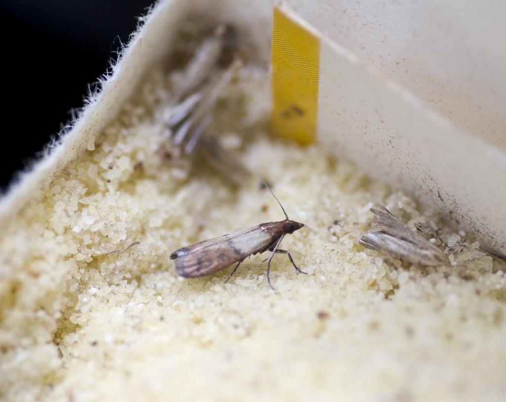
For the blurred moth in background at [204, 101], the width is 3 mm.
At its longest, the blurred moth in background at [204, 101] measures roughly 10 mm.
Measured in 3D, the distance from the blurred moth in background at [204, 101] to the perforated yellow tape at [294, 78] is 8 mm.
